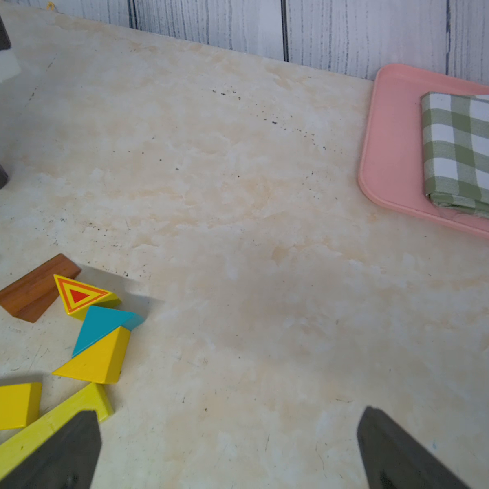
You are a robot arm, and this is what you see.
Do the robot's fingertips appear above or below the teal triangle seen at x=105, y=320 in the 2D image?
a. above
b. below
b
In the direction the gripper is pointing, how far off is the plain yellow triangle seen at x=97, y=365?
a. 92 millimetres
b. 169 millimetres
a
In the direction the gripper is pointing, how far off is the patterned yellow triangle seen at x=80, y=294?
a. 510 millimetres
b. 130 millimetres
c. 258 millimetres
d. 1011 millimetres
b
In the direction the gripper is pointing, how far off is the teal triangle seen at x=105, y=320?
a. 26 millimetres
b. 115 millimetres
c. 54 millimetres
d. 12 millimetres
b
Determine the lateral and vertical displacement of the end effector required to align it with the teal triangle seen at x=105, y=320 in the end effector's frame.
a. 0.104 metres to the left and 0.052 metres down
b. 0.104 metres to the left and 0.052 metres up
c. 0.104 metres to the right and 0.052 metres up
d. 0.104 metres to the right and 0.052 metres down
a
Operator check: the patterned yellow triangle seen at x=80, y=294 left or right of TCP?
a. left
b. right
a
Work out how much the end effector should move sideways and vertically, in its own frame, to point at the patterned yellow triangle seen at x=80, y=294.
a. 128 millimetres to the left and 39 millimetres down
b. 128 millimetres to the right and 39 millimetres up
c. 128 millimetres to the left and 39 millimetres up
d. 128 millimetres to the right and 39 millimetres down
a
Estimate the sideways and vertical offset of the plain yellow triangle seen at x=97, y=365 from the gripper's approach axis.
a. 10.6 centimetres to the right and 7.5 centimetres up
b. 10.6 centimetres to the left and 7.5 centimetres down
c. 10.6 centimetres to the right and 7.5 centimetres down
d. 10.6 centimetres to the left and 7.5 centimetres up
b
